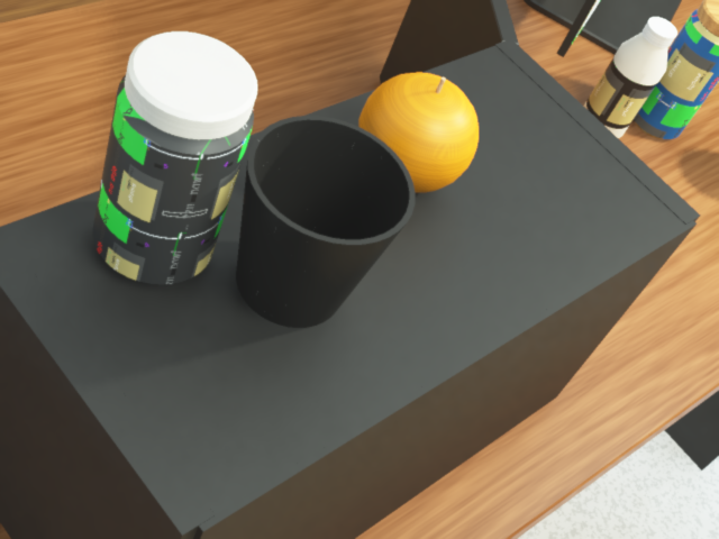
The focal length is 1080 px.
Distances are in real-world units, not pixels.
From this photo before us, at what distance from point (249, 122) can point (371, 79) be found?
0.582 metres

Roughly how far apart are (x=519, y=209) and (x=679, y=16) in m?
0.759

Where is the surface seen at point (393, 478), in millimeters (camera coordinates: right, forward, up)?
(22, 679, -131)

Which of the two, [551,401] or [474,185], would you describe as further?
[551,401]

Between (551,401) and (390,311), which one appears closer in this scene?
(390,311)

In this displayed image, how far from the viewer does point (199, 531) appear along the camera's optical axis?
481mm

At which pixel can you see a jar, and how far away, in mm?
(173, 156), 479 mm

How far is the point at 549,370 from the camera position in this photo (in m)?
0.762

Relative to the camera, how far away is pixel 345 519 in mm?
672

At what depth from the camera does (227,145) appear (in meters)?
0.487

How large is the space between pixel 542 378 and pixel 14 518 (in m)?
0.365

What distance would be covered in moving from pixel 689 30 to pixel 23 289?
764 millimetres

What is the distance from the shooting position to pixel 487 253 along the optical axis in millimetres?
643

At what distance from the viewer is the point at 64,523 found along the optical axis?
1.925 feet

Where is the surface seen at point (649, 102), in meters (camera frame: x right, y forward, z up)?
(0.301, 1.123, 0.173)

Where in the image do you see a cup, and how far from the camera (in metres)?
(324, 199), 0.577 metres

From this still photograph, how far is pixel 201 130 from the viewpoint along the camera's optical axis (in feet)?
1.548

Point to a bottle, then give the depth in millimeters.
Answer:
(631, 76), 1062 millimeters

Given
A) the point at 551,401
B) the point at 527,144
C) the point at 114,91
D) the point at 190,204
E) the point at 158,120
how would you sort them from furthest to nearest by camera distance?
the point at 114,91 → the point at 551,401 → the point at 527,144 → the point at 190,204 → the point at 158,120

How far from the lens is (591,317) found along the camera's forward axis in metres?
0.718
